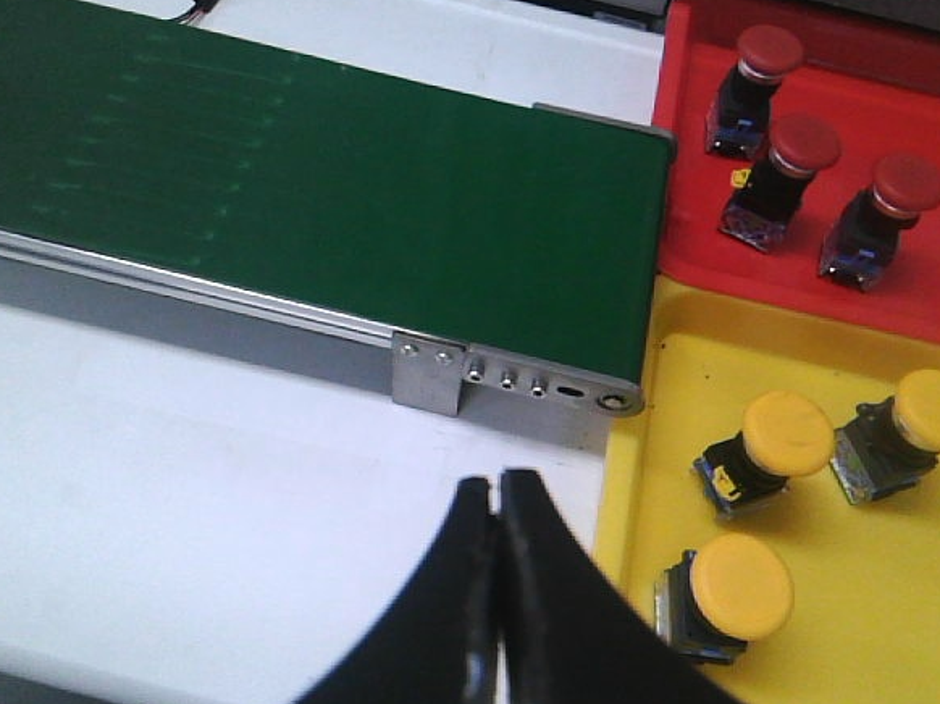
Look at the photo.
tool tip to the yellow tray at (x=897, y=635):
32.5cm.
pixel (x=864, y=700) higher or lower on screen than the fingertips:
Lower.
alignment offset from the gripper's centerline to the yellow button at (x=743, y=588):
Right 8.8cm, down 12.4cm.
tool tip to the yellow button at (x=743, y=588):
20.8cm.
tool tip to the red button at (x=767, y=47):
41.5cm.
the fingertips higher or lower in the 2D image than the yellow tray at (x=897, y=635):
Higher.
